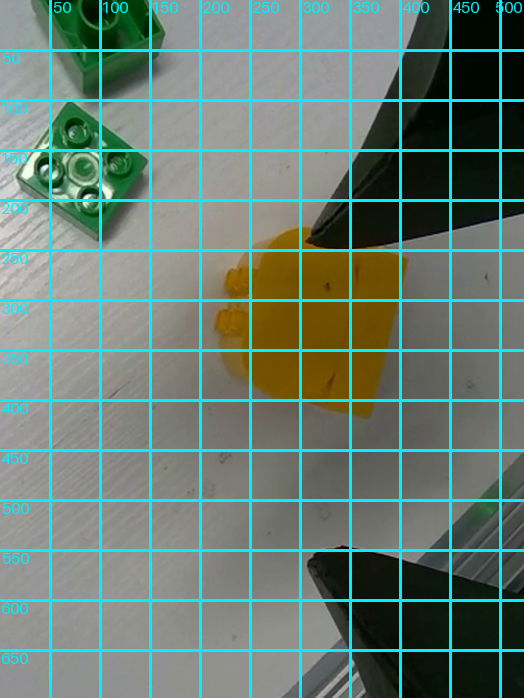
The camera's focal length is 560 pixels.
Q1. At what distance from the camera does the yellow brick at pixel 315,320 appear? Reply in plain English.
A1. Measured from the camera, the yellow brick at pixel 315,320 is 20.5 cm away.

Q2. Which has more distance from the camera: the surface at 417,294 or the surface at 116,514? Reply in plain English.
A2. Comparing the surface at 417,294 and the surface at 116,514, the more distant object is the surface at 417,294.

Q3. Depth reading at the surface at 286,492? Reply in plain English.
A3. The z-distance from the camera to the surface at 286,492 is 24.1 cm.

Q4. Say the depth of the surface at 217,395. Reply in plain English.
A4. The distance between the lens and the surface at 217,395 is 22.9 cm.

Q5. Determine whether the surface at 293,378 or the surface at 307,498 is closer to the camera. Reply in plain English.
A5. Of the surface at 307,498 and the surface at 293,378, the one nearer the lens is the surface at 293,378.

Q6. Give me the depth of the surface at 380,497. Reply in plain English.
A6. The distance between the lens and the surface at 380,497 is 25.6 cm.

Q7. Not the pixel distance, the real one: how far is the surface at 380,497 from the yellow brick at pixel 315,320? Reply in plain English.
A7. The distance from the surface at 380,497 to the yellow brick at pixel 315,320 is 10.0 cm.

